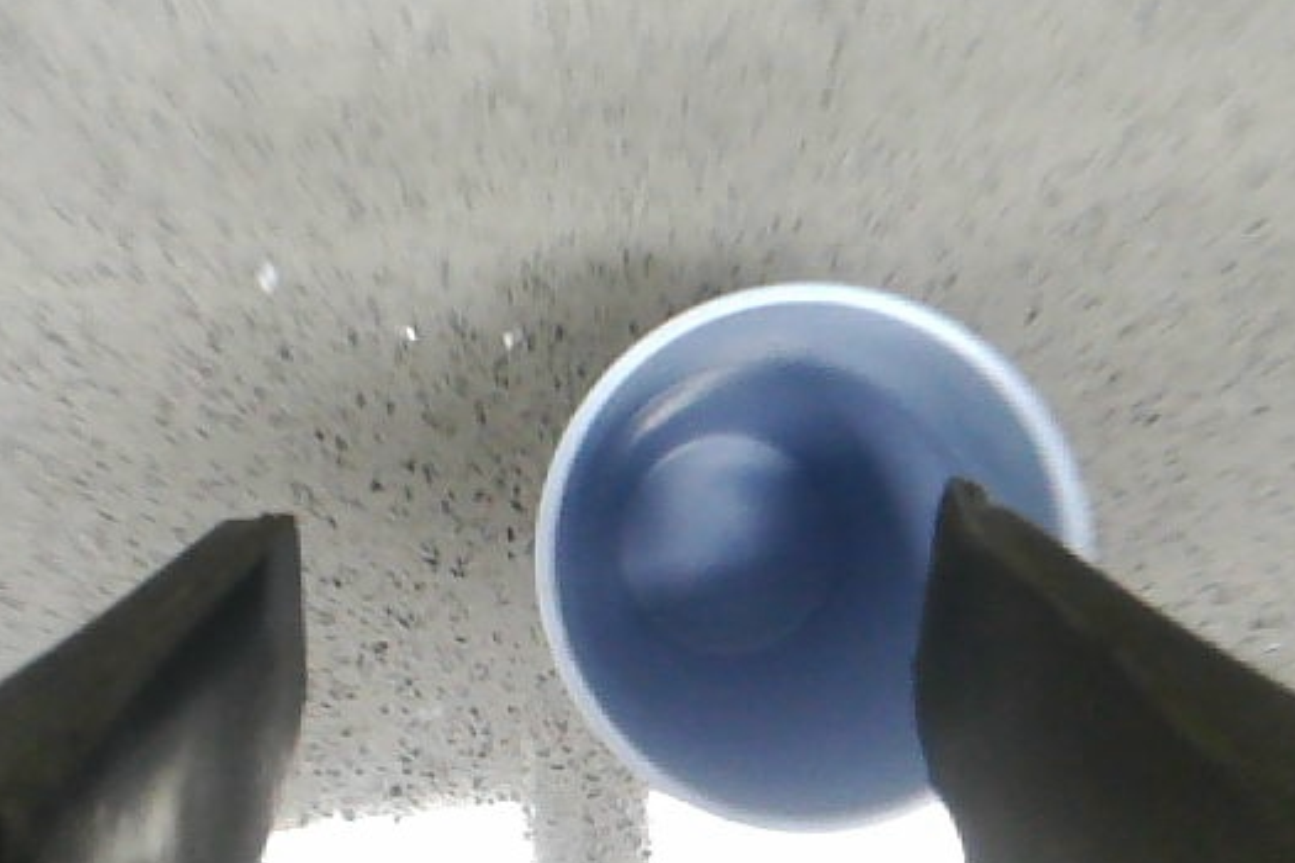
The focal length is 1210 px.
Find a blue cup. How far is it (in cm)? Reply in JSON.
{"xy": [743, 486], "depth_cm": 27.2}
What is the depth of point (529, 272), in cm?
28.2
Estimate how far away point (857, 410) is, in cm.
23.4
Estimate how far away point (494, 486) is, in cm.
27.4
